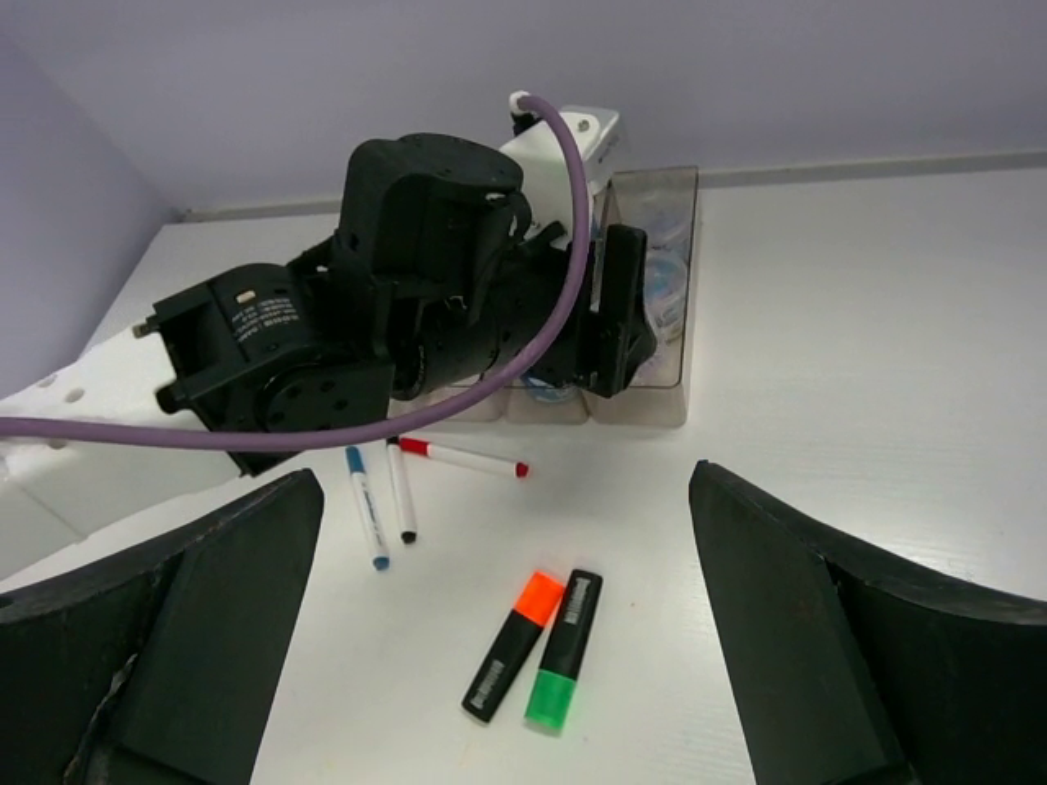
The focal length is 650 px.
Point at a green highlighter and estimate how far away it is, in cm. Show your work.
Pixel: (568, 636)
Edge pixels: (543, 725), (587, 571)
Span in the image = sqrt((587 - 543)**2 + (725 - 571)**2) = 160 px
Real span ~ 10.4 cm
Distance from the camera = focal length * real span / span in the image = 650 * 10.4 / 160 = 42.2 cm
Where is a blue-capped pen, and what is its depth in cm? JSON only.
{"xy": [365, 502], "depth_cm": 55.2}
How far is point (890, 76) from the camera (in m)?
0.543
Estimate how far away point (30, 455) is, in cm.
23.1
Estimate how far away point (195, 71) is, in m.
0.708
